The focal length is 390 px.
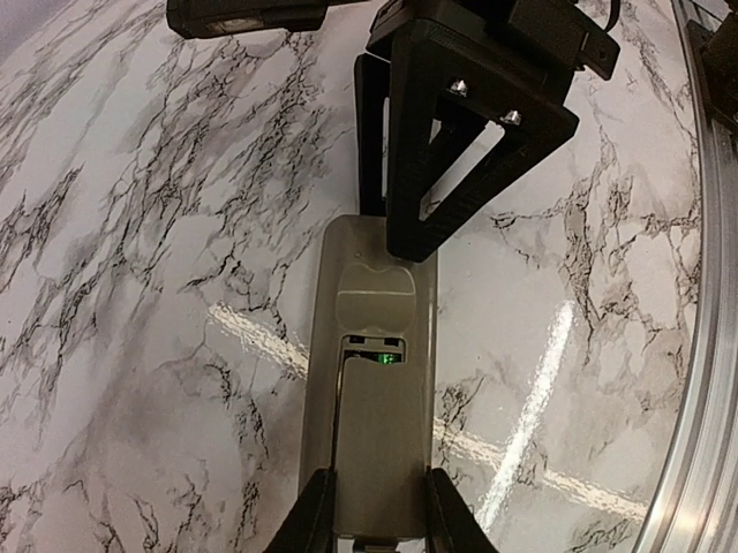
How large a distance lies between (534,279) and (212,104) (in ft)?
0.700

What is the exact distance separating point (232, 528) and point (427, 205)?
0.568ft

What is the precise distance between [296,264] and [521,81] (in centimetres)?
12.1

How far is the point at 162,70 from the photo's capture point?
22.8 cm

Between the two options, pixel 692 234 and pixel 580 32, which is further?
pixel 692 234

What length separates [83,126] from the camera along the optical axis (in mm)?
212

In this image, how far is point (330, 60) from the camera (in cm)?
22.6

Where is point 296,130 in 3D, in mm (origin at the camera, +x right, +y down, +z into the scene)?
(-44, -86, 203)

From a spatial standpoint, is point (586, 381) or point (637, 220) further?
point (637, 220)

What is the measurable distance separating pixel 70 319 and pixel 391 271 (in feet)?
0.565

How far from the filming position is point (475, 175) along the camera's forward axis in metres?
0.131

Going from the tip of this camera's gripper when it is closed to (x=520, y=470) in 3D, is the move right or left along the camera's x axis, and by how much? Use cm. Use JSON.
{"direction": "right", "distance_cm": 6.0}

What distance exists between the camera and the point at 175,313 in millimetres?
167

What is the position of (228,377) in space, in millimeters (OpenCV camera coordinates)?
(-64, 40, 158)

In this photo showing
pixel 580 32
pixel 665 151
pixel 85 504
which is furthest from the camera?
pixel 665 151

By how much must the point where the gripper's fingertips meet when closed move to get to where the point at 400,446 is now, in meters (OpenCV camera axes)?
(0.005, -0.011, 0.003)

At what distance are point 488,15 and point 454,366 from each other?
133 mm

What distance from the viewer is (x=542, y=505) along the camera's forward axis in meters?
0.139

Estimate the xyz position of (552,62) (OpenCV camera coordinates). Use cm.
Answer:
(5.5, -6.9, 9.9)

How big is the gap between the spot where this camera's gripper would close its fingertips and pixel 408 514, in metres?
0.013

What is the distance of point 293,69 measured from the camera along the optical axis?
0.223 metres

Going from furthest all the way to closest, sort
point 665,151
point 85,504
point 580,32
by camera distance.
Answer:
point 665,151 > point 85,504 > point 580,32

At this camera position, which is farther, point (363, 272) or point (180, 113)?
point (180, 113)

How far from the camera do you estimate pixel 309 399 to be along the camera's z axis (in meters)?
0.144

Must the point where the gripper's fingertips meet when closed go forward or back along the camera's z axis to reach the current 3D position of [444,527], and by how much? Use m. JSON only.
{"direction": "back", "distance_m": 0.029}

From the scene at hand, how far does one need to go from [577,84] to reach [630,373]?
0.197 metres

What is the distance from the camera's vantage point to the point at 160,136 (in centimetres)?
20.5
